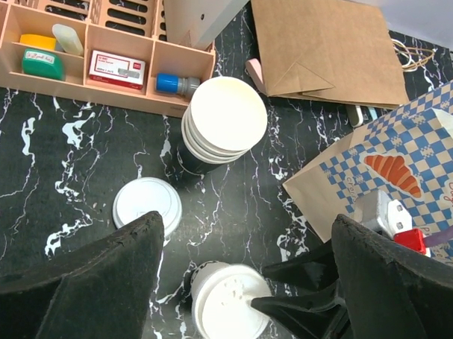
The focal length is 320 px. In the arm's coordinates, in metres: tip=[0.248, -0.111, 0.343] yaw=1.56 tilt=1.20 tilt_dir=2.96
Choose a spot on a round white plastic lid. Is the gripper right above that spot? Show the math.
Round white plastic lid: at (146, 195)
Going straight down, the gripper lands at: (153, 257)
Error right in the image ≈ -0.020 m
Error up in the image ≈ 0.079 m
Image right, in the arm's axes = (cos(yaw), sin(yaw)) = (cos(1.56), sin(1.56)) = (0.011, 1.000)
Image up, in the arm's axes = (-sin(yaw), cos(yaw)) = (-1.000, 0.011)
Move = error right * image right + error up * image up = -0.020 * (0.011, 1.000) + 0.079 * (-1.000, 0.011) = (-0.079, -0.019) m
Target = tip + move = (0.248, -0.111) + (-0.079, -0.019) = (0.169, -0.130) m
Distance to move = sqrt((-0.079)^2 + (-0.019)^2) = 0.081 m
Lined up (within 0.02 m)? 0.081 >= 0.02, so no
